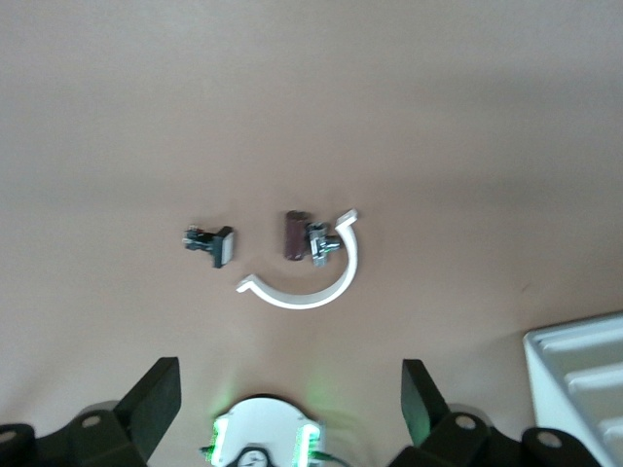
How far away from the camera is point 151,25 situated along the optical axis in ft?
1.329

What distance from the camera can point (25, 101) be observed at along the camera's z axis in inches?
17.79

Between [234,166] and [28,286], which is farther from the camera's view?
[28,286]

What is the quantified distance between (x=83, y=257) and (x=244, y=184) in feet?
0.915

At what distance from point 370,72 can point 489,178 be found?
19.3cm

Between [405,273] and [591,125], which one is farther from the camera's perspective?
[405,273]

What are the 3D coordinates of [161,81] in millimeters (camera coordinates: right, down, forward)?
(-176, -180, 431)

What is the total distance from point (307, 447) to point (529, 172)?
22.47 inches

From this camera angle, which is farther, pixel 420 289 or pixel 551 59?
pixel 420 289

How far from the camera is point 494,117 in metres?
0.426

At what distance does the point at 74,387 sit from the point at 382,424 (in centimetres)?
56.6

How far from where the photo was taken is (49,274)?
57.1 centimetres

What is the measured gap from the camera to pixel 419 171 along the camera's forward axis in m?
0.460

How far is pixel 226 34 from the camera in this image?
0.405 metres

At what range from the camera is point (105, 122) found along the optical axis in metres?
0.457

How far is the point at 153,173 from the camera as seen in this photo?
1.590 ft

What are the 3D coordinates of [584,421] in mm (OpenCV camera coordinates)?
(302, 206, 419)

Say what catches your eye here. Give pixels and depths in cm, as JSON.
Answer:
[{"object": "white curved clip", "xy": [313, 301], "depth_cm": 54.1}]
